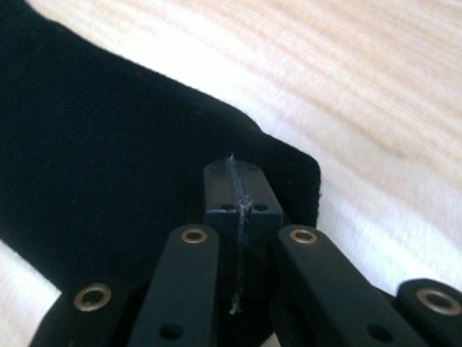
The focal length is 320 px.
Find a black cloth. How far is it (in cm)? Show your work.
Position in the image: (65, 142)
Endpoints: (30, 260), (129, 62)
Apparent span = sqrt((129 - 30)**2 + (260 - 62)**2) = 221 px
Actual span ~ 8.5 cm
Depth = focal length * actual span / apparent span = 320 * 8.5 / 221 = 12.3 cm
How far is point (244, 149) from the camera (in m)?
0.105
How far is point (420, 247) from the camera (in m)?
0.105
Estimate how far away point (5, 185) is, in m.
0.112
